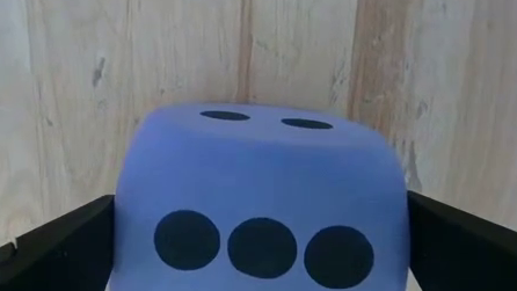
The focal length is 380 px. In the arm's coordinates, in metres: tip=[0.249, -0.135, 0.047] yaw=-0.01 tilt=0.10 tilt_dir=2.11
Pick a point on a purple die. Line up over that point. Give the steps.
Purple die: pixel (260, 230)
Going straight down, the gripper lands at: (255, 204)
Offset right in the picture ≈ 0.000 m
Offset up in the picture ≈ 0.002 m
Picture right, in the arm's axes = (cos(yaw), sin(yaw)) = (cos(-0.01), sin(-0.01)) = (1.000, -0.010)
Picture up, in the arm's axes = (-sin(yaw), cos(yaw)) = (0.010, 1.000)
Move = offset right × picture right + offset up × picture up = 0.000 × (1.000, -0.010) + 0.002 × (0.010, 1.000) = (0.000, 0.002) m
New position = tip + move = (0.249, -0.135) + (0.000, 0.002) = (0.249, -0.133) m
Length of the move = √(0.000² + 0.002²) = 0.002 m
Already lined up (within 0.02 m)? 0.002 < 0.02, so yes
